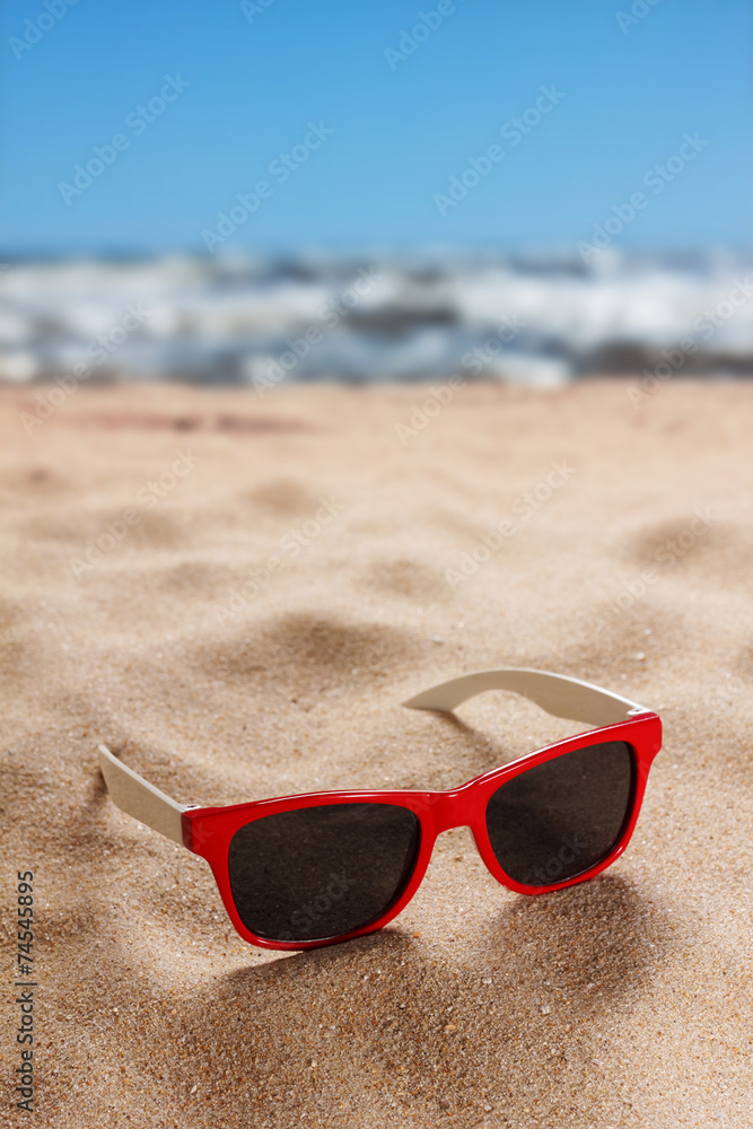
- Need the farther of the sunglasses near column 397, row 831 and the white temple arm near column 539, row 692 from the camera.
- the white temple arm
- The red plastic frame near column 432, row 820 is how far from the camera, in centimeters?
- I'd say 35.1 centimeters.
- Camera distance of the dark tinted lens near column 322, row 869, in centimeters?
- 35.3 centimeters or so.
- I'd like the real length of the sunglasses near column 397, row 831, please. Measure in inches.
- It comes to about 5.2 inches.
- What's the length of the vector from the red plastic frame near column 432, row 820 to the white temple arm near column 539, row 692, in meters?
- ~0.103 meters
